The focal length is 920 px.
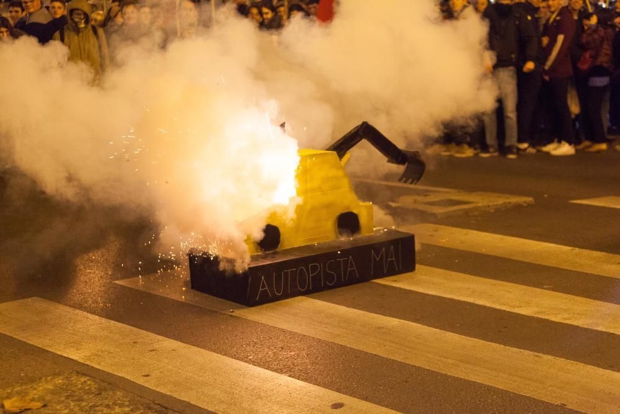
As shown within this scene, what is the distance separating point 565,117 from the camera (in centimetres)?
1418

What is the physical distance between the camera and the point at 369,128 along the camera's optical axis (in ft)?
23.8

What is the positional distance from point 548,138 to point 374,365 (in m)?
10.5

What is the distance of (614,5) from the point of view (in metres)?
16.9

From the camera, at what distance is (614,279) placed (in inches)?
271

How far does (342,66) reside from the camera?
28.9 feet

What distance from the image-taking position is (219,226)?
6.58 meters

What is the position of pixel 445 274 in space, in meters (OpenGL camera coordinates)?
(1.05, -0.52, -7.11)

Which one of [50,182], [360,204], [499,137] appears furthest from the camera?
[499,137]

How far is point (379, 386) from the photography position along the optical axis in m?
4.77

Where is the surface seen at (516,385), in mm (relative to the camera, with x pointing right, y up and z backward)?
(1064, -918, -4742)

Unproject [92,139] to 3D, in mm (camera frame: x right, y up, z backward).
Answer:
(-2409, 747, -10156)

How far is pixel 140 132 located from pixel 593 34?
29.4 ft

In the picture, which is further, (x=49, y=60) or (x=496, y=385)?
(x=49, y=60)

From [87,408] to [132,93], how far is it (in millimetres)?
5244

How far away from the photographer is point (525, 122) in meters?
14.1

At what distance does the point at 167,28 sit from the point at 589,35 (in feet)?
23.6

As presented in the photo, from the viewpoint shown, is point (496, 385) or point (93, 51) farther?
point (93, 51)

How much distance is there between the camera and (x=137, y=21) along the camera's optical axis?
34.3ft

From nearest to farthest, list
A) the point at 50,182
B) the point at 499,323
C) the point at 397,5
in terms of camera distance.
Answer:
the point at 499,323, the point at 397,5, the point at 50,182

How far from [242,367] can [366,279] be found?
203cm

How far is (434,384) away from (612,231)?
4.48 m
